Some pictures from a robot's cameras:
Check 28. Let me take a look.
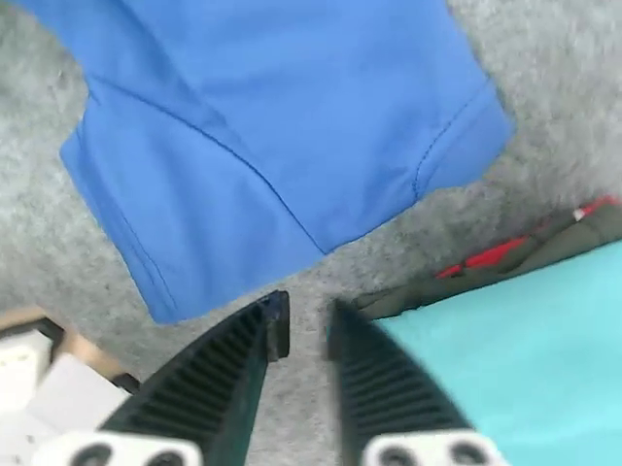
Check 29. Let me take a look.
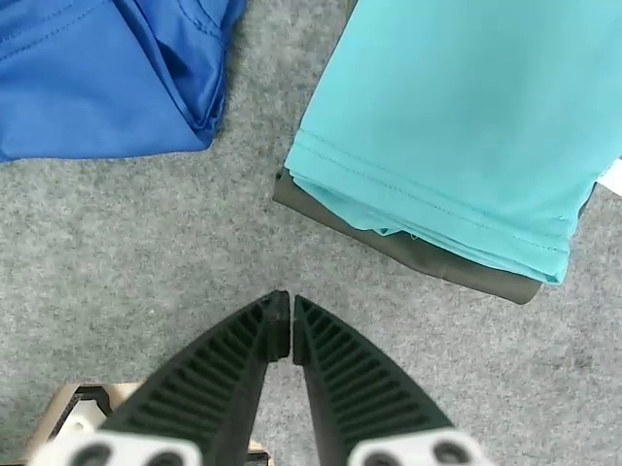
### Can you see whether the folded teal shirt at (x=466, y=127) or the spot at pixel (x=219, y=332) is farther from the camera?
folded teal shirt at (x=466, y=127)

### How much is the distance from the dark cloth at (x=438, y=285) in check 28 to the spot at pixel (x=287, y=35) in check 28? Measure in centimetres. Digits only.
15.1

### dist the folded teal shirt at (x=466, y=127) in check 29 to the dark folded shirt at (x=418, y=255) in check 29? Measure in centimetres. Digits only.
7.3

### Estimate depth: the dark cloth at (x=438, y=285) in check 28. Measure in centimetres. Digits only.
24.1

